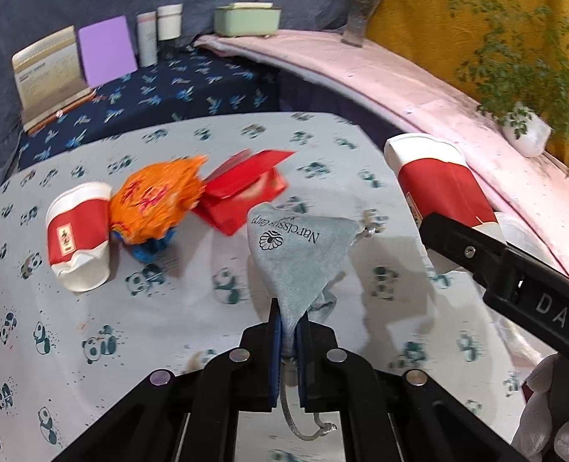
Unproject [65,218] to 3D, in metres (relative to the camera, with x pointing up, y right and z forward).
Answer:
(0.013, -0.199, 0.173)

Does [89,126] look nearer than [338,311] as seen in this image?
No

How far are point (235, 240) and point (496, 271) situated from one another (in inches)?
7.86

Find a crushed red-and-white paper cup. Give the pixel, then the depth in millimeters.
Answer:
(77, 238), 170 millimeters

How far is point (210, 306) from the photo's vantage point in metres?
0.187

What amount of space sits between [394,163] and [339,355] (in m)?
0.115

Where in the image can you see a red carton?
(245, 188)

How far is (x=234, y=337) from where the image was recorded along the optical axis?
0.175m

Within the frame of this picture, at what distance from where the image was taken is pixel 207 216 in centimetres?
24.1

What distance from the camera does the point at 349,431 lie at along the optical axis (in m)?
0.048

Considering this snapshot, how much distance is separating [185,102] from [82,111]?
262mm

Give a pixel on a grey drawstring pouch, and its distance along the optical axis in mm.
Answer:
(300,255), 120 mm

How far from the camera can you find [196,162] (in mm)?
166

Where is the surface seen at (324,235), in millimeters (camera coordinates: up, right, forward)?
(-2, 20, 126)

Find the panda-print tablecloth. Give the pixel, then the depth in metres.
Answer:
[119,326], 0.162 metres

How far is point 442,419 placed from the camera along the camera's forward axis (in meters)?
0.045

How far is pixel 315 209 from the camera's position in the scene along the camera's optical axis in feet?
0.864

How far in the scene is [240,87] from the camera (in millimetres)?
600

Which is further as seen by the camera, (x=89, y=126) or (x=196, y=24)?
(x=196, y=24)

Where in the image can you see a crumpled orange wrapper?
(156, 200)

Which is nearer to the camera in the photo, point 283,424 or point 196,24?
point 283,424

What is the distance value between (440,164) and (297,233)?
97 mm
